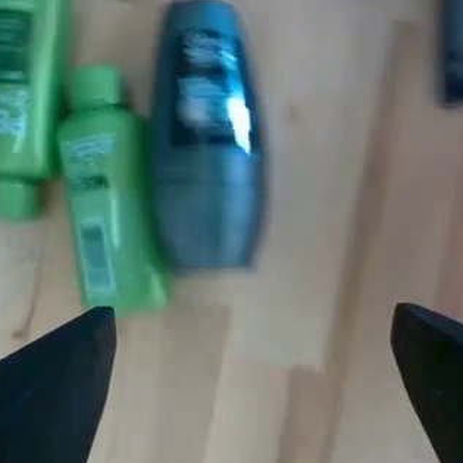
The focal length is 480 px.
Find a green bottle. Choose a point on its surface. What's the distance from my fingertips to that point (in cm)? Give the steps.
Where the fingertips would meet: at (265, 335), depth: about 10.9 cm
Green bottle: at (125, 277), depth: about 18.8 cm
Forward = object depth - fingertip depth = 18.8 - 10.9 = 7.9 cm
Right of the fingertips: about -4.7 cm
Down from the fingertips: about -0.9 cm
Straight-line distance = sqrt(forward^2 + right^2 + down^2) = sqrt(7.9^2 + (-4.7)^2 + (-0.9)^2) = 9.2 cm
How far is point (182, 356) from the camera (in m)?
0.212
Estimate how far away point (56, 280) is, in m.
0.212
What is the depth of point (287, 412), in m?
0.212
